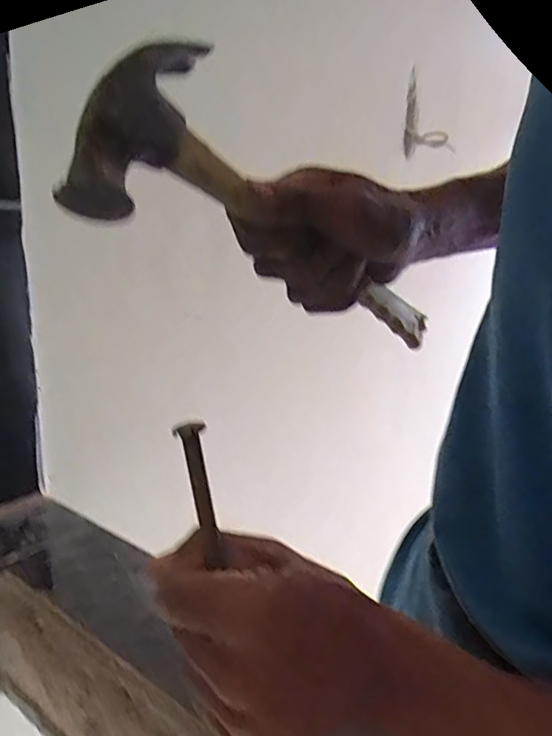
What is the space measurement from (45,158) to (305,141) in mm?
525

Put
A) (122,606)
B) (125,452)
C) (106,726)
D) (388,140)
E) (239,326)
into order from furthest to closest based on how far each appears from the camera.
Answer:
(388,140) → (239,326) → (125,452) → (122,606) → (106,726)

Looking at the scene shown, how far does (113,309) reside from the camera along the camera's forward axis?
0.627 meters

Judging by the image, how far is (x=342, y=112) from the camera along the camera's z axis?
1.082 metres

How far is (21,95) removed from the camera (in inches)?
20.40

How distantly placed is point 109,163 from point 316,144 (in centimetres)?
86.2

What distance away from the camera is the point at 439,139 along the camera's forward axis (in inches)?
49.53

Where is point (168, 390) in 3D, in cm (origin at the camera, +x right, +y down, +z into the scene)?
(-14.4, 3.0, 73.2)

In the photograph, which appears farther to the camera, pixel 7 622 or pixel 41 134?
pixel 41 134

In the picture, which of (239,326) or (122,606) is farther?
(239,326)

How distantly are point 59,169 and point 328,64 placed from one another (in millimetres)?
607

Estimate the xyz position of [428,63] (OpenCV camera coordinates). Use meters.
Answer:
(0.339, -0.678, 1.219)

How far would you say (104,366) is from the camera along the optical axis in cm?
64.8

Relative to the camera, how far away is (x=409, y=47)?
117.8cm

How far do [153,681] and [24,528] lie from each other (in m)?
0.248

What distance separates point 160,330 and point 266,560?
47.1 centimetres

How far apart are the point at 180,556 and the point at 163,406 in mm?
470

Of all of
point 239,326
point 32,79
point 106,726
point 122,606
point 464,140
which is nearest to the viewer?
point 106,726

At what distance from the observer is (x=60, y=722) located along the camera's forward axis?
0.375 meters

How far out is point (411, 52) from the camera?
118.8 centimetres

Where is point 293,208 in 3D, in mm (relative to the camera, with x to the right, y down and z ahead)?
(10, -87, 300)

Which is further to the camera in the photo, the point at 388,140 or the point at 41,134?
the point at 388,140

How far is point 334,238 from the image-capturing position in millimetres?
319
